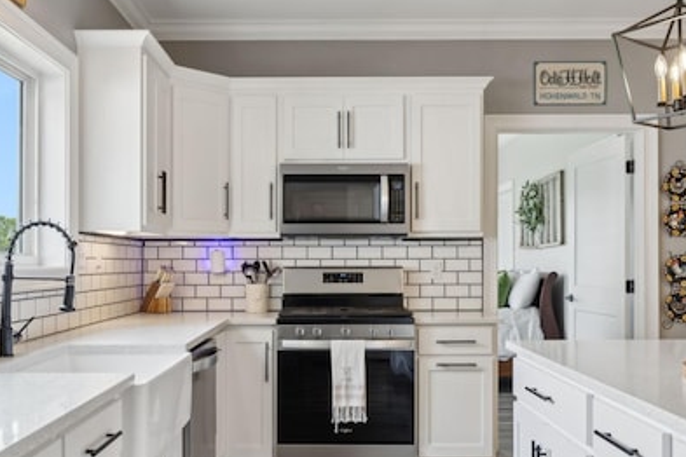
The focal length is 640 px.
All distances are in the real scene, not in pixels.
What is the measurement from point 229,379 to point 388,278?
45.6 inches

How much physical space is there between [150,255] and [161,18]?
1457 millimetres

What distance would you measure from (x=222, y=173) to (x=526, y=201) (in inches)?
167

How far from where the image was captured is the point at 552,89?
13.5 ft

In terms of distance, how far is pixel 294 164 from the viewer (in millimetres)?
3734

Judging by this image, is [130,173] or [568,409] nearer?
[568,409]

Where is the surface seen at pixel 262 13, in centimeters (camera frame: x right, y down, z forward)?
(-48, -128, 388)

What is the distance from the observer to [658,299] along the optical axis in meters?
4.02

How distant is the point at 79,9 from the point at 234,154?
3.69ft

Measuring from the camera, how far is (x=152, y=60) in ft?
10.6

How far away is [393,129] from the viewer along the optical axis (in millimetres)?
3769

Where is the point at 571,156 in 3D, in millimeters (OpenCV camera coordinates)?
(1807, -569, 5180)

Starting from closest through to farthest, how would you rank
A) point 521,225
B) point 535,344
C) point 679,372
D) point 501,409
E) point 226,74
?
1. point 679,372
2. point 535,344
3. point 226,74
4. point 501,409
5. point 521,225

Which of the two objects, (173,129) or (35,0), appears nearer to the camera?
(35,0)

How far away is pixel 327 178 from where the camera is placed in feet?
12.2

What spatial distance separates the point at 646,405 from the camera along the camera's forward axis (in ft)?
4.83

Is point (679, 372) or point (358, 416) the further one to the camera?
point (358, 416)

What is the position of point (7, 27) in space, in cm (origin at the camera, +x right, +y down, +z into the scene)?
(-119, -71, 228)

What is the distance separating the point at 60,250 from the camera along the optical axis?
9.16 feet

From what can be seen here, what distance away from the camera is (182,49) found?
4097 mm

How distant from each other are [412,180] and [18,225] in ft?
6.85

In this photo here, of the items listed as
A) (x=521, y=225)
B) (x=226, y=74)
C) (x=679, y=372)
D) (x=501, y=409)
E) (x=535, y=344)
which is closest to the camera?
(x=679, y=372)

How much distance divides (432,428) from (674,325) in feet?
5.60
